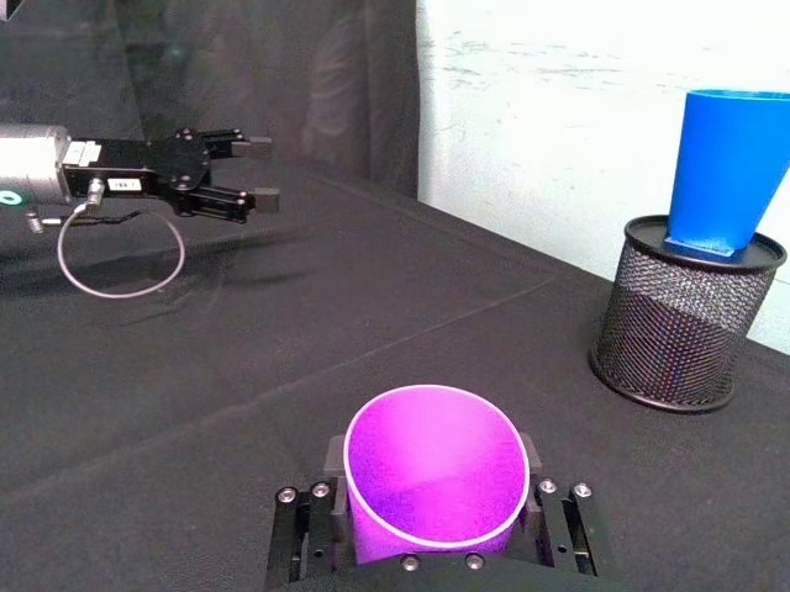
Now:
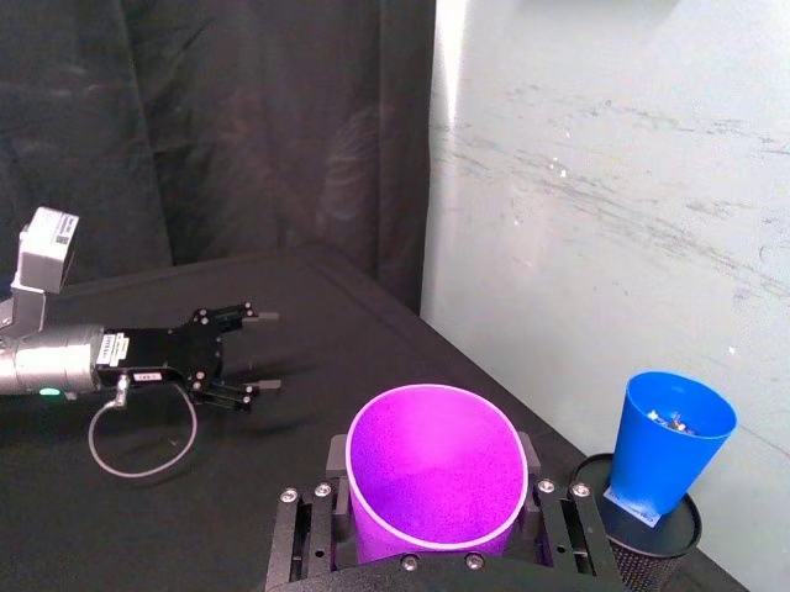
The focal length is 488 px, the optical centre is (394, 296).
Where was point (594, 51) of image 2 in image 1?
out of view
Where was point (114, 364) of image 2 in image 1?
[84, 164]
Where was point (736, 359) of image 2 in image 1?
hidden
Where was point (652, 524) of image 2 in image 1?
[726, 255]
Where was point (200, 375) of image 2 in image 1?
[185, 178]
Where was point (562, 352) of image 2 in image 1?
[570, 252]
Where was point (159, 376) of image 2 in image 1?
[138, 185]
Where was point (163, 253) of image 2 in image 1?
hidden
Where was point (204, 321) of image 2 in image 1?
[188, 137]
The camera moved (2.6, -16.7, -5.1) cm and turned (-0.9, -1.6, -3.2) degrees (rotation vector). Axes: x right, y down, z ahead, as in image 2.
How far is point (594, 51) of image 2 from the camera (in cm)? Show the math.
Same point in image 1: out of view, so can't triangulate
Depth ~ 67.5 cm
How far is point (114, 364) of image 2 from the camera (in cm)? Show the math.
Same point in image 1: (84, 164)
Lens distortion: small
Without the rotation = (84, 164) rotated by (0.9, 1.6, 3.2) degrees = (109, 142)
Parallax in y = 142 - 364 = -222 px
Pixels from centre = 142 - 296 = -154 px
Depth = (focal length * move down - pixels from centre * move ahead) / parallax = (488 * (-16.7) - (-154) * (-5.1)) / (-222) = (-8149.6 - 785.4) / (-222) = -8935 / (-222) = 40.2 cm
